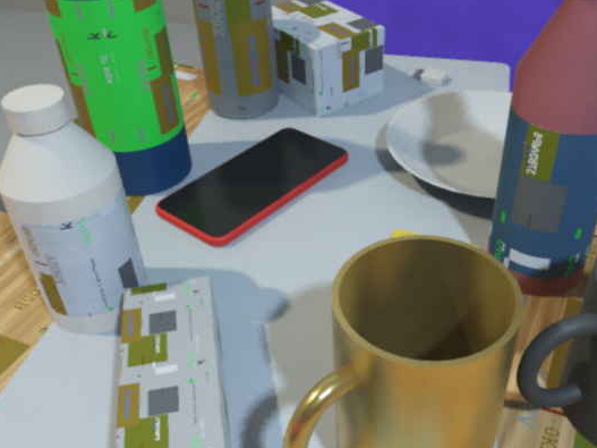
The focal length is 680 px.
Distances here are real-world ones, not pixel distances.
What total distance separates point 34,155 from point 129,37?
0.460 feet

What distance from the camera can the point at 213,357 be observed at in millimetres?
347

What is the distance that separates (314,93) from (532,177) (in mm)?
277

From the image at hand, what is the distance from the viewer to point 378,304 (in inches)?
12.53

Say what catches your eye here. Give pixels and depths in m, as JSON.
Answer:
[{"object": "mug", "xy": [409, 406], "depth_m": 0.256}, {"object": "bottle", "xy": [68, 212], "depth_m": 0.367}, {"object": "phone", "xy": [250, 186], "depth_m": 0.523}]

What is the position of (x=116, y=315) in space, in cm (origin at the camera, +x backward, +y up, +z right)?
(-41.7, -5.6, -11.0)

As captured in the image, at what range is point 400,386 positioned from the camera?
250mm

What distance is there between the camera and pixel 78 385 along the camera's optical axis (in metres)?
0.388

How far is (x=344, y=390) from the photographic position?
0.844 feet

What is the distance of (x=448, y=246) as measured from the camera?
29.7 cm

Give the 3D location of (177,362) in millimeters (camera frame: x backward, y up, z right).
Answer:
(-346, -70, -61)

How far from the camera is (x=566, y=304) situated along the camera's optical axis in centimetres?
41.4

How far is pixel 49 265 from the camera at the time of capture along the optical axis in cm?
38.8
